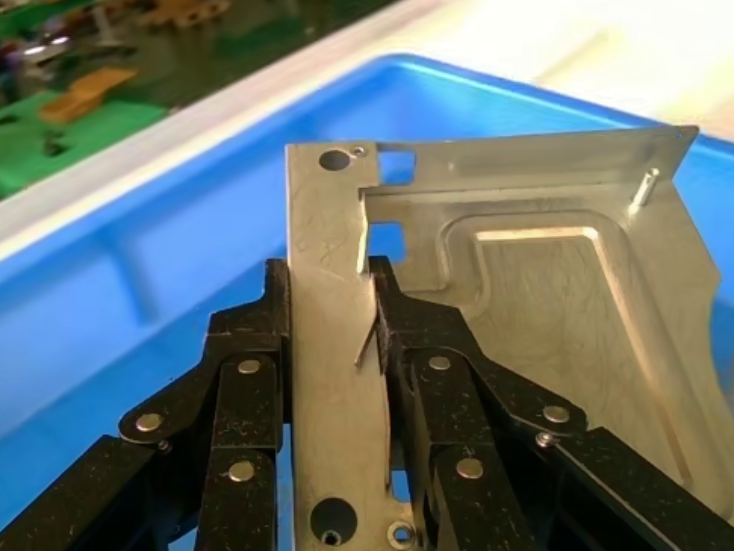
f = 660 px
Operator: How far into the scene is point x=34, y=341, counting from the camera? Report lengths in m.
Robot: 0.245 metres
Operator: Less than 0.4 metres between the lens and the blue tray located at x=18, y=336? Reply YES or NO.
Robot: YES
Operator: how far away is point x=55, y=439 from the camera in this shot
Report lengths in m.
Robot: 0.249 metres
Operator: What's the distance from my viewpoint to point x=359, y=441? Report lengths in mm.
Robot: 132 millimetres
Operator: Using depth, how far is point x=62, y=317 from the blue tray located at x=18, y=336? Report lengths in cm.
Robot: 1.8 centimetres
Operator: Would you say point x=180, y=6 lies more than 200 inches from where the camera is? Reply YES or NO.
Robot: NO
